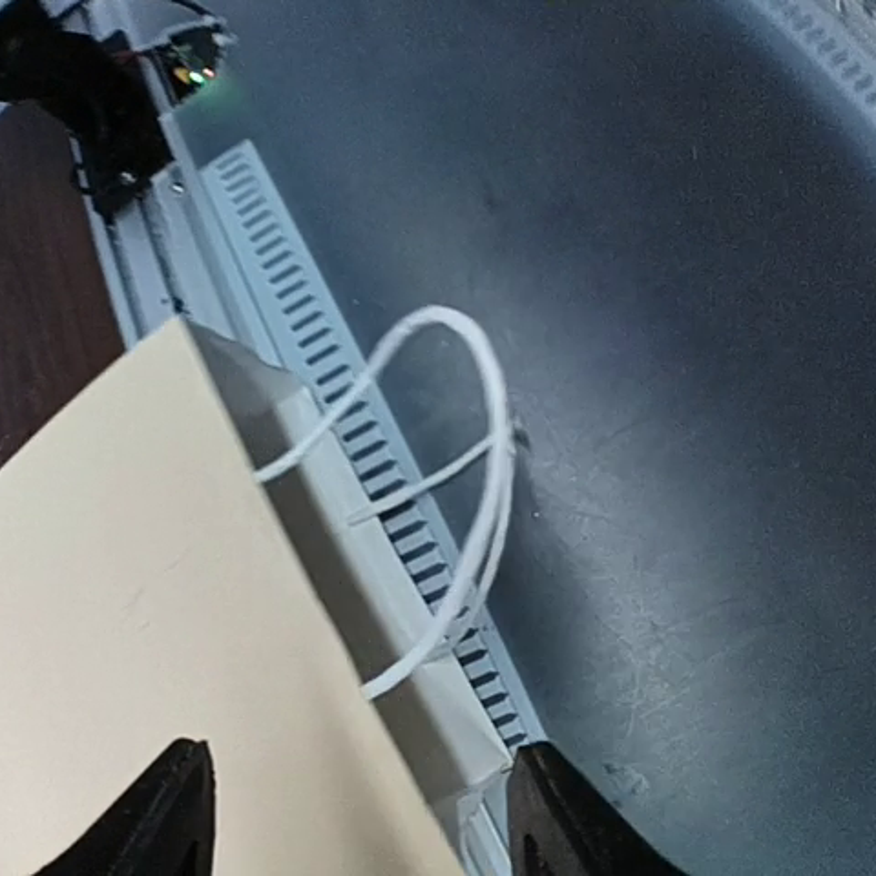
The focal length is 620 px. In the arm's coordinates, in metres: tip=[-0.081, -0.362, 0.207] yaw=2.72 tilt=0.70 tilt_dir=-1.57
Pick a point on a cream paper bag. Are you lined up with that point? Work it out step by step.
Cream paper bag: pixel (114, 603)
Going straight down, the gripper lands at: (495, 653)
Error right in the picture ≈ -0.118 m
Error up in the picture ≈ 0.024 m
Picture right, in the arm's axes = (cos(yaw), sin(yaw)) = (cos(2.72), sin(2.72)) = (-0.912, 0.409)
Picture up, in the arm's axes = (-sin(yaw), cos(yaw)) = (-0.409, -0.912)
Move = error right × picture right + error up × picture up = -0.118 × (-0.912, 0.409) + 0.024 × (-0.409, -0.912) = (0.098, -0.070) m
Target = tip + move = (-0.081, -0.362) + (0.098, -0.070) = (0.017, -0.432) m
Distance to move = √(0.098² + (-0.070)²) = 0.120 m
Lined up (within 0.02 m)? 0.120 ≥ 0.02, so no
